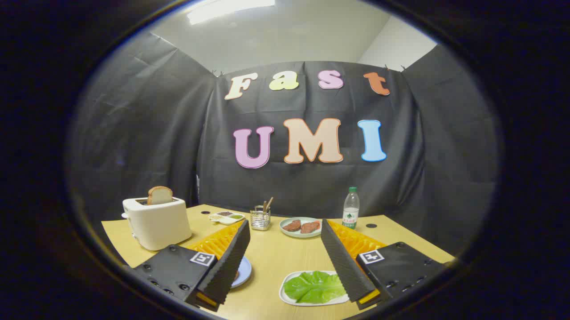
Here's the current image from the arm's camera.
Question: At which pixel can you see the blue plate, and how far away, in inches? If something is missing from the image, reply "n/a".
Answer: column 244, row 271, 10.6 inches

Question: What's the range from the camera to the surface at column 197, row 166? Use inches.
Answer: 41.3 inches

